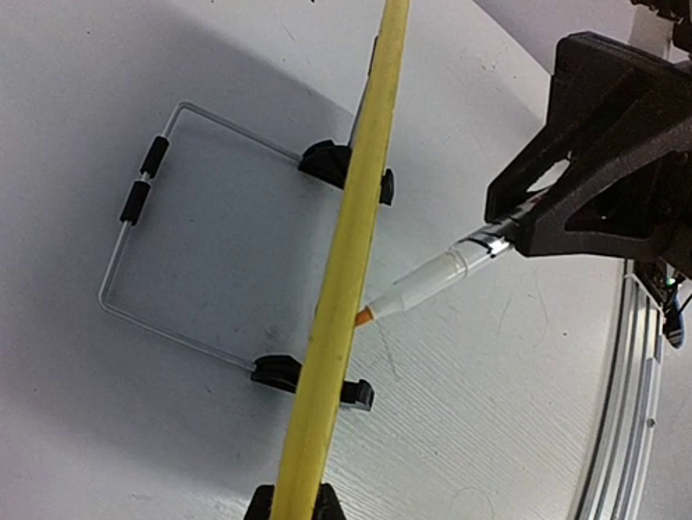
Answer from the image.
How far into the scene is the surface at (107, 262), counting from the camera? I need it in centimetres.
Around 25.0 centimetres.
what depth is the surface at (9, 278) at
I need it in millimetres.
Around 217 millimetres.
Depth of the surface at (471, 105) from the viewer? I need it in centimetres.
Around 49.1 centimetres.
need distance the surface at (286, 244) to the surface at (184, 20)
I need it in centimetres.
Around 21.4 centimetres.
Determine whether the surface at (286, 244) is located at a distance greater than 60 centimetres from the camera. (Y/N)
N.
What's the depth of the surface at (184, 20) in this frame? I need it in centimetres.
Around 34.6 centimetres.
